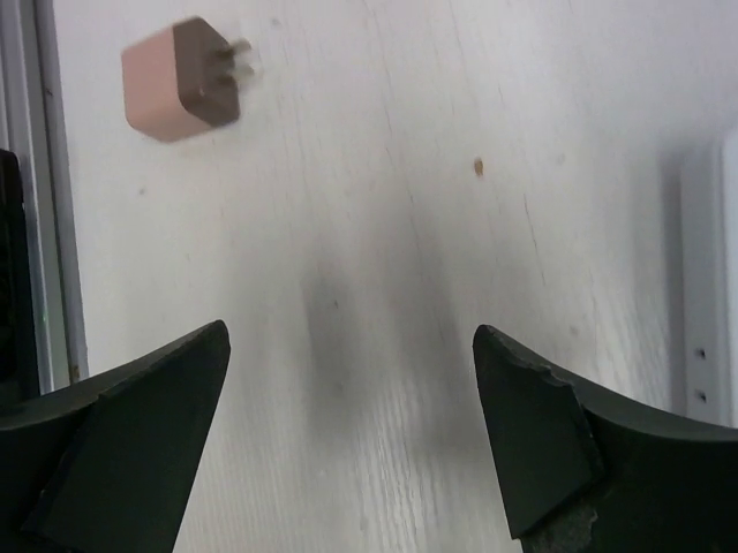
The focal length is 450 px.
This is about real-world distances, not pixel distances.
**Compute the norm of the vector from the point at x=540, y=127 to the point at x=52, y=207. Roughly is fine.**
10 inches

**How far away from the viewer does the point at x=712, y=270 sit? Roughly is fine.**
6 inches

**What's the distance to the point at x=540, y=127 from the camera position? Roughly is fine.**
7 inches

**Checking: how far is the point at x=571, y=296 from my camera right now? Roughly is fine.**
6 inches

**Along the viewing direction, how far away is the point at x=256, y=46? Roughly is fine.**
8 inches

